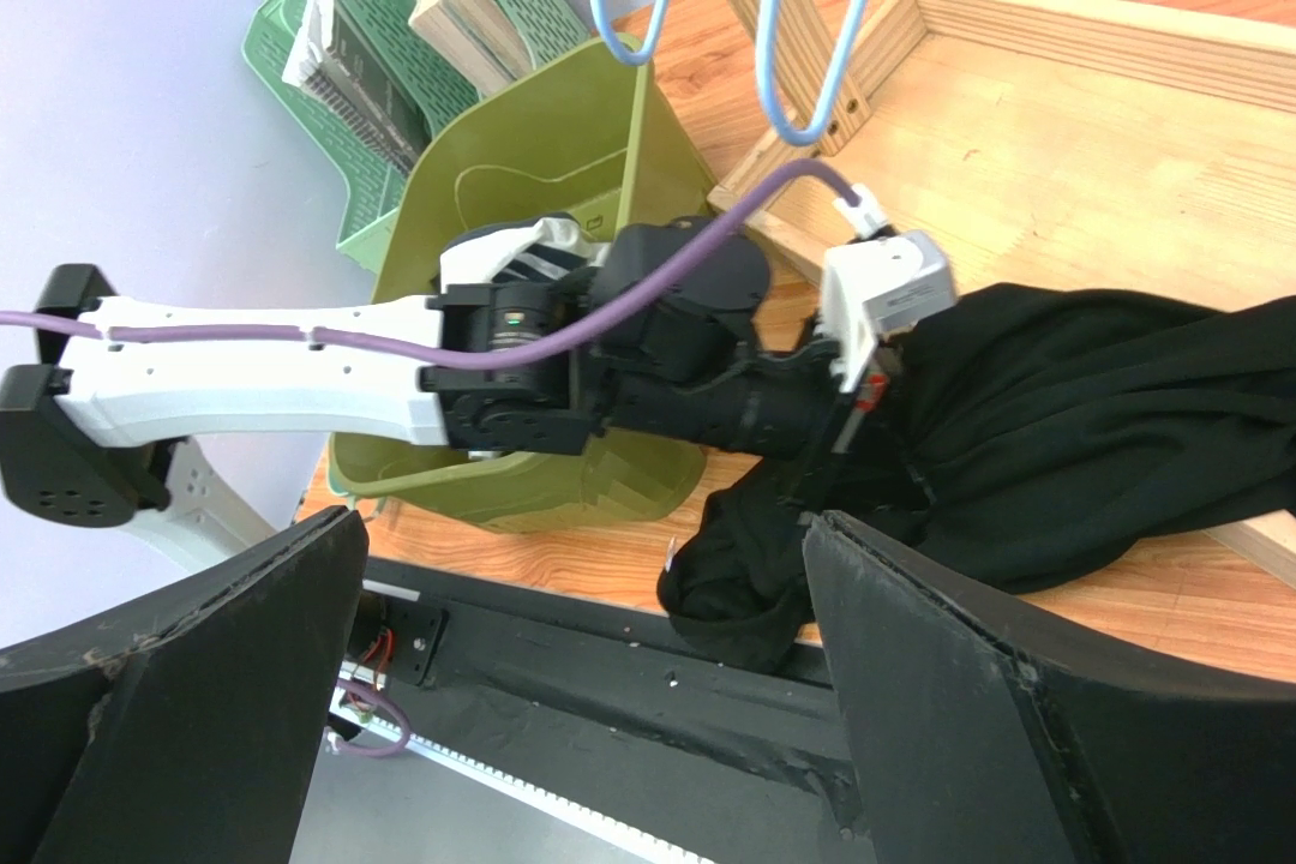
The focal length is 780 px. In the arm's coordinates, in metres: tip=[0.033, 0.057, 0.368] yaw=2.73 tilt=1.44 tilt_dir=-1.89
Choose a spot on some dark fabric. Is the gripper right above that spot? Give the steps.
Dark fabric: pixel (1105, 418)
Where the gripper would land: (994, 744)
Error right in the picture ≈ 0.097 m
Error up in the picture ≈ 0.140 m
Picture right, in the arm's axes = (cos(yaw), sin(yaw)) = (cos(2.73), sin(2.73)) = (-0.916, 0.400)
Picture up, in the arm's axes = (-sin(yaw), cos(yaw)) = (-0.400, -0.916)
Move = error right * picture right + error up * picture up = 0.097 * (-0.916, 0.400) + 0.140 * (-0.400, -0.916) = (-0.145, -0.089) m
Target = tip + move = (0.033, 0.057) + (-0.145, -0.089) = (-0.112, -0.032) m
Length of the move = sqrt((-0.145)^2 + (-0.089)^2) = 0.170 m
Lined up (within 0.02 m)? 0.170 >= 0.02, so no
